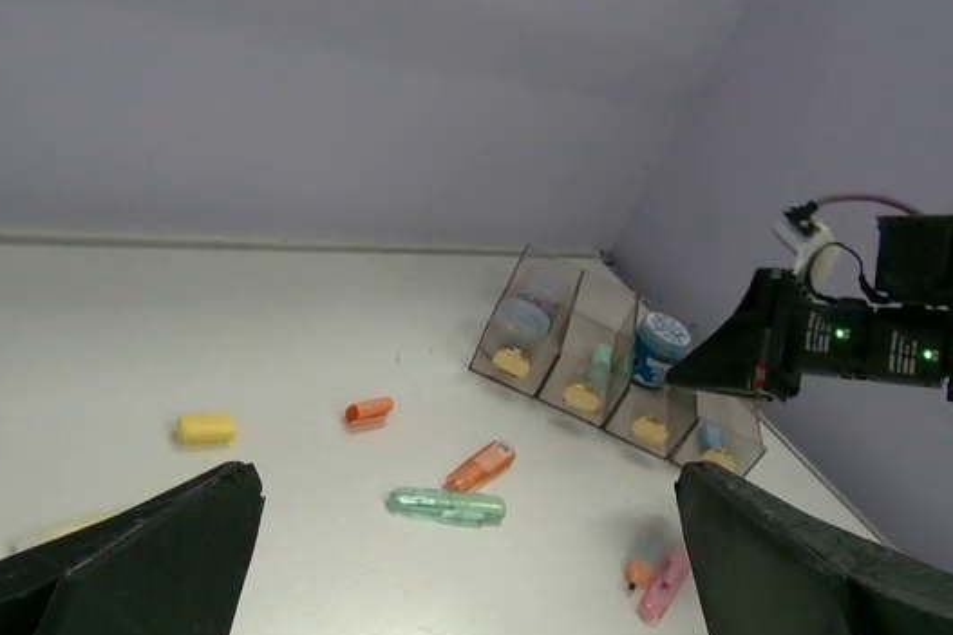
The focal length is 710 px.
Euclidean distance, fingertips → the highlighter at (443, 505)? 43.5 centimetres
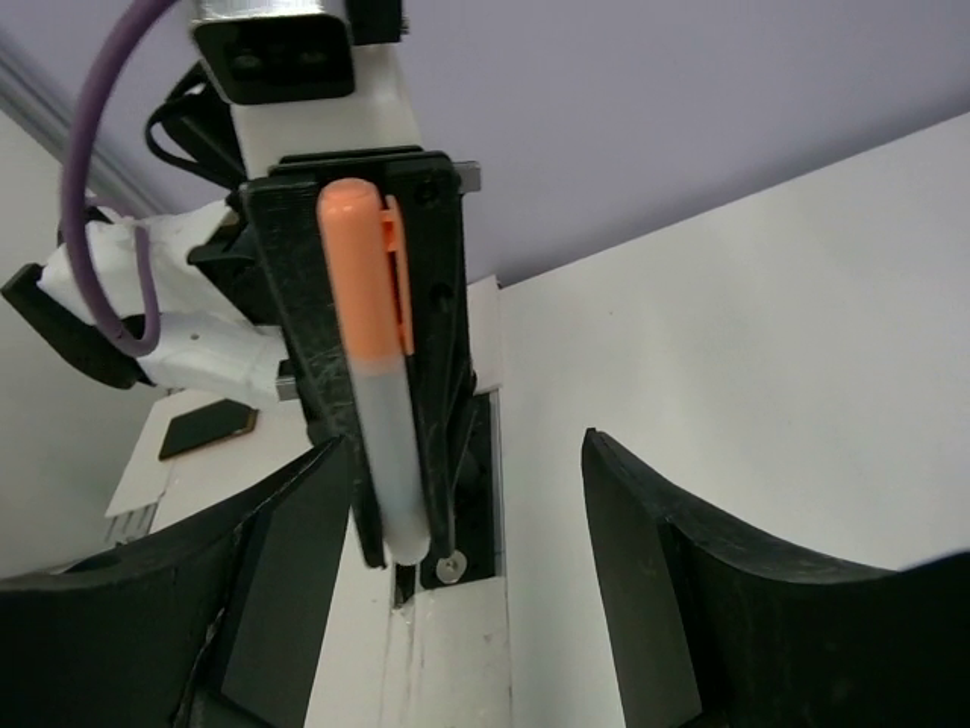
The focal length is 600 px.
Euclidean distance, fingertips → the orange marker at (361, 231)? 5.7 centimetres
